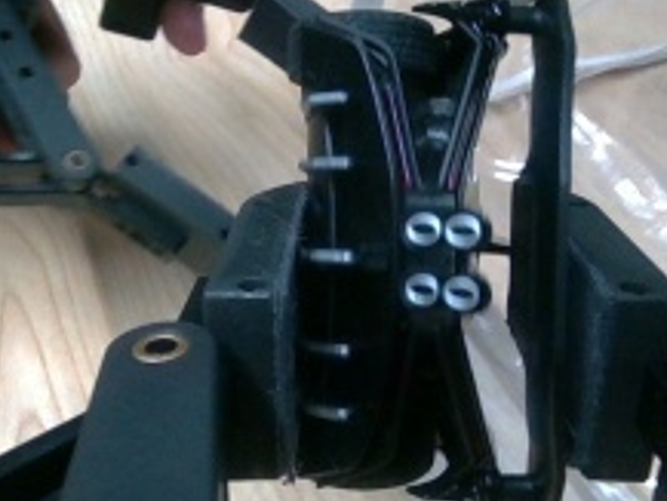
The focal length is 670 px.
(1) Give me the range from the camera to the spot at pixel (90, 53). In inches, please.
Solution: about 13.0 in
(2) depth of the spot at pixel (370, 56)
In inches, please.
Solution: about 3.5 in
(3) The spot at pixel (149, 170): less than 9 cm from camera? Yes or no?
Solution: no
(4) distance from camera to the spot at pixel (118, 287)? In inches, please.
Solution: about 8.8 in
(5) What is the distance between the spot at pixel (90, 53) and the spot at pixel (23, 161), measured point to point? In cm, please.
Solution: about 21.0 cm
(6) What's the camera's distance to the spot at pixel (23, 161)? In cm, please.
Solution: about 14.4 cm
